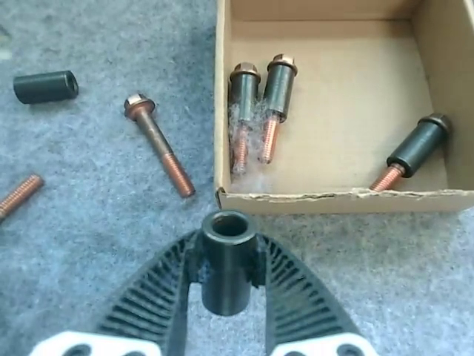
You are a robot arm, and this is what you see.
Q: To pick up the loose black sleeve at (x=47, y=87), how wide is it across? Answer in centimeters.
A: 1.8
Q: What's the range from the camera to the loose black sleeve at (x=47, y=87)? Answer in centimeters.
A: 21.8
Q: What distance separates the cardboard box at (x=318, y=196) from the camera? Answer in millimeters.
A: 160
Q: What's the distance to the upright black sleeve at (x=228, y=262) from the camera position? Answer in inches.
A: 4.4
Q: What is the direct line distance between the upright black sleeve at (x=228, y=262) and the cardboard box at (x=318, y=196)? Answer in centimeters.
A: 6.6
